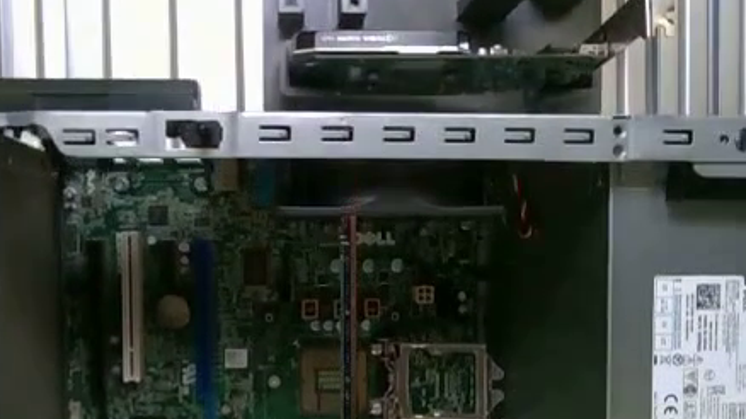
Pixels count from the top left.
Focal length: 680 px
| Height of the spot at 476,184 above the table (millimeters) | 149 |
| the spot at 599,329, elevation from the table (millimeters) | 148 |
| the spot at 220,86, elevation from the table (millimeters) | 0 |
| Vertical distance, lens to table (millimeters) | 412 |
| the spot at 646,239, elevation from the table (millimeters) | 155 |
